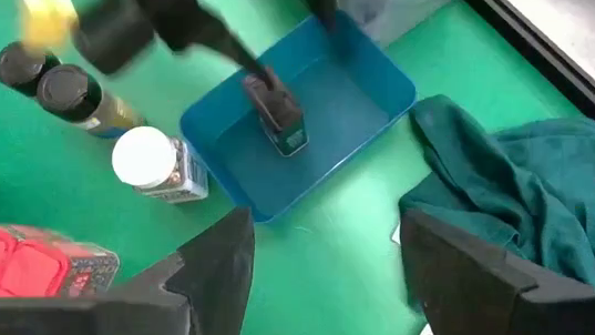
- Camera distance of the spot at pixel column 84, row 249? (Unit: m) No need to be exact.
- About 0.32 m from the camera.
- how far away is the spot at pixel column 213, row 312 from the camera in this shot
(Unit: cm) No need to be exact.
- It's about 7 cm away.
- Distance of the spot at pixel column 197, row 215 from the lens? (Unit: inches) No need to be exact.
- Somewhere near 14 in.
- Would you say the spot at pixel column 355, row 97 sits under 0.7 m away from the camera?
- Yes.
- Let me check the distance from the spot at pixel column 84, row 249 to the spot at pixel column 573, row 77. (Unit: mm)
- About 497 mm.
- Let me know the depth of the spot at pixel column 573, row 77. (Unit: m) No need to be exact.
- It's roughly 0.35 m from the lens.
